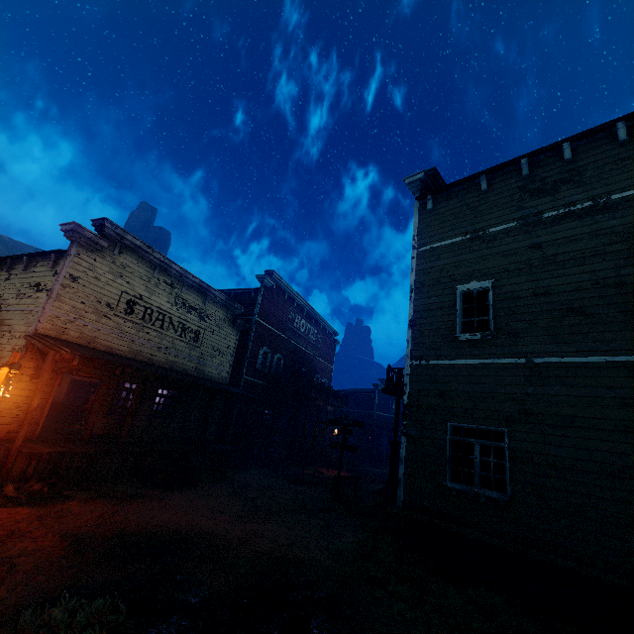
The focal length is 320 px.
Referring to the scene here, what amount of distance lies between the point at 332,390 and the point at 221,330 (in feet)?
39.1

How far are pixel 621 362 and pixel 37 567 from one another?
11.4 m

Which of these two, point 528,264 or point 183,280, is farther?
point 183,280

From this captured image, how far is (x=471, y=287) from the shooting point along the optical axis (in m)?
9.30

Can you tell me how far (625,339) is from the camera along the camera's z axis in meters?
6.71

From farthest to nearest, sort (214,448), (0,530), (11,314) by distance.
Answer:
(214,448), (11,314), (0,530)

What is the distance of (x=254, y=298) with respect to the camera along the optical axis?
72.9 ft

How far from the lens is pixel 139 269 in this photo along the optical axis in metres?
13.5

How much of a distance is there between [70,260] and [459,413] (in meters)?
13.5

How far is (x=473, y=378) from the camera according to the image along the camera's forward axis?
27.8ft

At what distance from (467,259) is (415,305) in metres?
2.07

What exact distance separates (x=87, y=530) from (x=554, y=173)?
14.4 meters

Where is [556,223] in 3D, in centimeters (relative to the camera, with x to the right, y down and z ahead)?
(632, -247, 838)

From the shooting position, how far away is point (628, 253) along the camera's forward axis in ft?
23.5

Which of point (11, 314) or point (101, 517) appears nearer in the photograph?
point (101, 517)

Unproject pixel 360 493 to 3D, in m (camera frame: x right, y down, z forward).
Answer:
(2.06, 8.44, 15.12)

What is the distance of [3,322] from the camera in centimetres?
1110

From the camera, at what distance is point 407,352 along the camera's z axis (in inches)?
394

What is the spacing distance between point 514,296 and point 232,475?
514 inches

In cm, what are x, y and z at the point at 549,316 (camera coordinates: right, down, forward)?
(570, -1, 777)

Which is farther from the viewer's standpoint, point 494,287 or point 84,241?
point 84,241

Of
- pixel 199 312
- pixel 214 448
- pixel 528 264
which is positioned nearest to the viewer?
pixel 528 264

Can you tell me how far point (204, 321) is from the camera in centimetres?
1709
